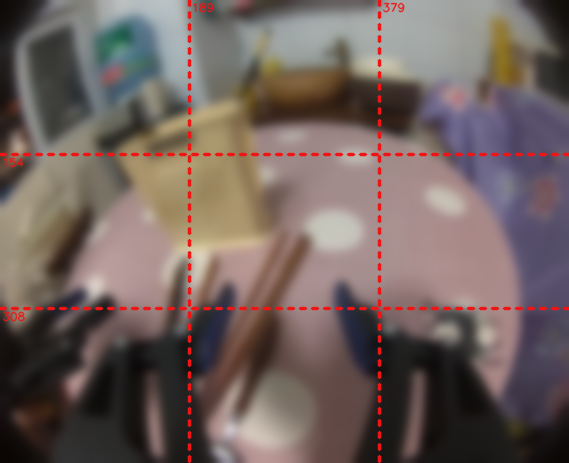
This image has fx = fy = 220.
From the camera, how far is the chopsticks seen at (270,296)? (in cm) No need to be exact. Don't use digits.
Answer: Twenty centimetres
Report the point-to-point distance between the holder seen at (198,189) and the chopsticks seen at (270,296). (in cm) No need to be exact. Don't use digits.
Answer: Twelve centimetres
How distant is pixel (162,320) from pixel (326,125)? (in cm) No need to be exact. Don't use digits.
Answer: Fifty-seven centimetres
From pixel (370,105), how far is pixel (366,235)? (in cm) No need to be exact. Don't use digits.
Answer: Fifty-six centimetres
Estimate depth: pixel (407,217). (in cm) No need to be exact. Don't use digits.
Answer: Twenty-five centimetres
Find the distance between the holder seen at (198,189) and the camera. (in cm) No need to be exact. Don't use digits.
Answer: Twenty centimetres
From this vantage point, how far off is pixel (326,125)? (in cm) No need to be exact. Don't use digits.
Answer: Fifty-four centimetres
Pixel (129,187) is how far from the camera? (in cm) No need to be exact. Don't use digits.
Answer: Ninety centimetres
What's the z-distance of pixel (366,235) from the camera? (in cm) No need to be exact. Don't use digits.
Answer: Twenty-four centimetres
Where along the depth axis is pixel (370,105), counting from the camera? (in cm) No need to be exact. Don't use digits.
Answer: Fifty-eight centimetres
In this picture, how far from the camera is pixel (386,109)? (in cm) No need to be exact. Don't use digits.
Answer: Fifty-six centimetres
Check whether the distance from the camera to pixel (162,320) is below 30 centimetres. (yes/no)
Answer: Yes
